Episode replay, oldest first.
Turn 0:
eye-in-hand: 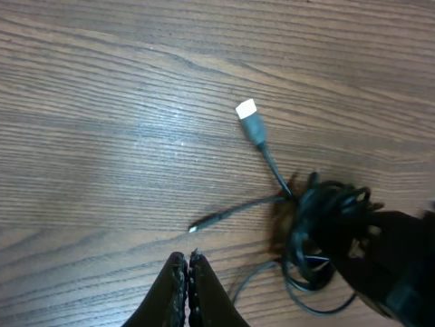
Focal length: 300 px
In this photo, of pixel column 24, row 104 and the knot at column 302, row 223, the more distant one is the knot at column 302, row 223.
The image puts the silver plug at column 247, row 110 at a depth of 29 centimetres.
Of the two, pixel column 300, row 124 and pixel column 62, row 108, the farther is pixel column 300, row 124.
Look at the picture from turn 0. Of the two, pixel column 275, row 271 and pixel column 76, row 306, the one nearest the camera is pixel column 76, row 306.
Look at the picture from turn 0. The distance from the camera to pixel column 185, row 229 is 27 centimetres.
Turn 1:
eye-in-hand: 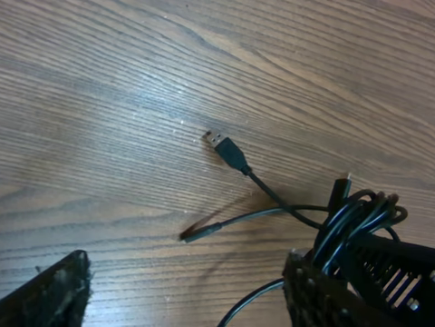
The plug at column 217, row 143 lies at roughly 27 centimetres from the camera.
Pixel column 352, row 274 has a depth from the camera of 21 centimetres.
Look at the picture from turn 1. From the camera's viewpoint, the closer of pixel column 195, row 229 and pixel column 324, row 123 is pixel column 195, row 229.
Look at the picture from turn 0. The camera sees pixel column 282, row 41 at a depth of 30 centimetres.
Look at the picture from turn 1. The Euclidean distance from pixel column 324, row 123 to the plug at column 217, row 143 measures 13 centimetres.
